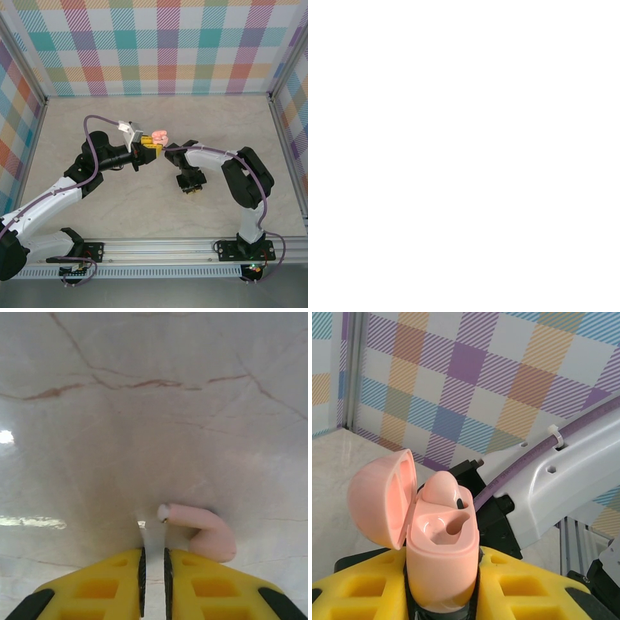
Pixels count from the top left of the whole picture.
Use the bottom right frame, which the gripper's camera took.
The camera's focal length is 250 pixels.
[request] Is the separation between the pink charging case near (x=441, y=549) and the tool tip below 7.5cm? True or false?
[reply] True
